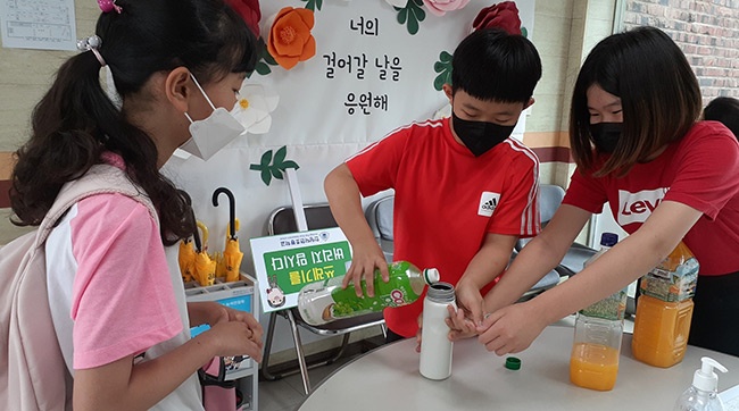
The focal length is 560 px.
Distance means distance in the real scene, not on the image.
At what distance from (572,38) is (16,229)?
11.4 feet

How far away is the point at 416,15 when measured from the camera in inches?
117

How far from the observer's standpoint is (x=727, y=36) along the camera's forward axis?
12.0 feet

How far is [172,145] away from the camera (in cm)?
101

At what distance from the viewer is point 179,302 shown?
0.94 m

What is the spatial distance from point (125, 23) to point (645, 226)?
3.35ft

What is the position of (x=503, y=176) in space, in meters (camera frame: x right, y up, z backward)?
(0.33, 0.07, -1.40)

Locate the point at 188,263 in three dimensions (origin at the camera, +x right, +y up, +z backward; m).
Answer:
(-0.74, -0.24, -2.29)

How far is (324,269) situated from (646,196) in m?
1.65

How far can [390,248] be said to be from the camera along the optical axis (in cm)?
279

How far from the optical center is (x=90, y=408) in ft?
2.49

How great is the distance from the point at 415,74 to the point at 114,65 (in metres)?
2.31

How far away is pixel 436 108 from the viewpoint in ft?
10.5

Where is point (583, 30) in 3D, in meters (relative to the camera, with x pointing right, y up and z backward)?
(1.45, 1.19, -3.77)

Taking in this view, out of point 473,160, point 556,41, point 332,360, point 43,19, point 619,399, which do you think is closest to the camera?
point 619,399

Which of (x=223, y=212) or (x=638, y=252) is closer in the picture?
(x=638, y=252)

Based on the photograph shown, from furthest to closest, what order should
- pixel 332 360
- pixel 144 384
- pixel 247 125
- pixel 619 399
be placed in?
pixel 332 360 → pixel 247 125 → pixel 619 399 → pixel 144 384

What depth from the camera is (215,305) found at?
1154 mm

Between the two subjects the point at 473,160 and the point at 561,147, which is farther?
the point at 561,147

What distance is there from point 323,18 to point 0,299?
2.11 metres

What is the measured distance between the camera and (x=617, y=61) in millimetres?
1157

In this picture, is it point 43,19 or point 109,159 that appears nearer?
point 109,159

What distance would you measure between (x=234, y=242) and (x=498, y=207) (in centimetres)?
135
